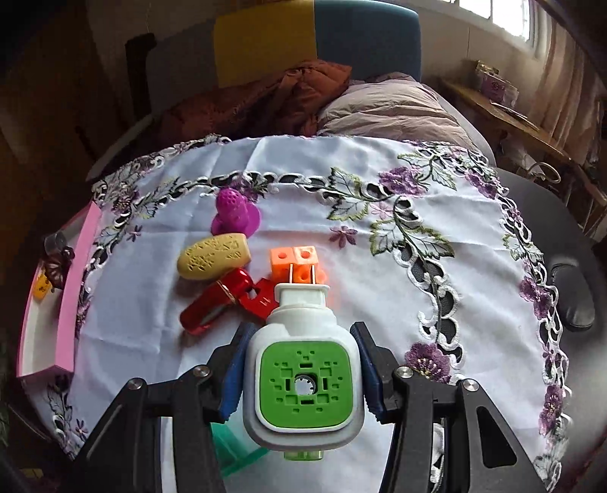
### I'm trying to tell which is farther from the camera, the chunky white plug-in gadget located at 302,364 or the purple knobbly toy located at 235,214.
the purple knobbly toy

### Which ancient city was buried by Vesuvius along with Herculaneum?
Pompeii was buried along with Herculaneum in AD 79.

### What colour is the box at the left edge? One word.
Pink

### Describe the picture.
A gripper holds a white and green plug-in device over an embroidered white cloth with several colourful objects on it, with cushions behind.

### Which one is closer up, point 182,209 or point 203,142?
point 182,209

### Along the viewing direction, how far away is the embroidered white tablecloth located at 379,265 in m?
approx. 0.211 metres

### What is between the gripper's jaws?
A white and green plug-in device

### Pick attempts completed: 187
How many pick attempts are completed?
187 pick attempts have been completed.

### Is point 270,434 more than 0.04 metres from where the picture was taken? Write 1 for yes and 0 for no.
1

